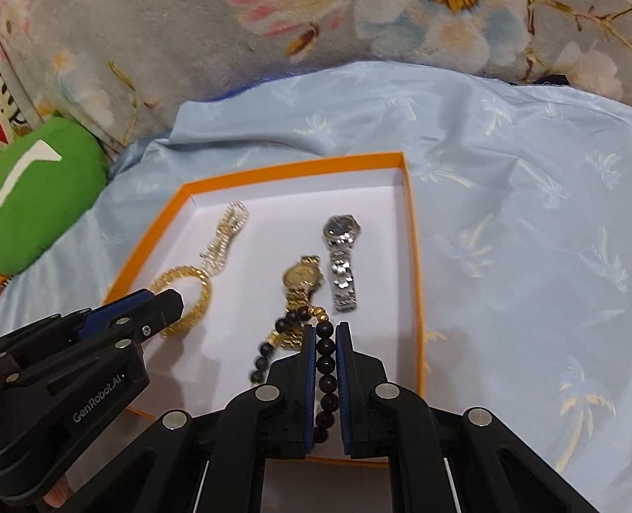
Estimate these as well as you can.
The surface at [343, 136] and the surface at [188, 56] sit about 0.269 metres from each other.
Out of the grey floral blanket at [179, 33] and the surface at [405, 220], closest to the camera is the surface at [405, 220].
Comparing the orange box at [295, 168] and the gold watch at [302, 279], the smaller distance from the camera belongs to the gold watch.
The photo places the silver watch at [343, 260] at a depth of 0.178 metres.
The silver watch at [343, 260] and the grey floral blanket at [179, 33] sit about 0.382 metres from each other.
The surface at [278, 202] has a depth from the camera of 0.251 metres.
Of the surface at [187, 198] and the blue cloth at [541, 250], the more remote from the camera is the surface at [187, 198].
distance from the orange box at [295, 168] to the blue cloth at [541, 250] is roughly 0.194 metres
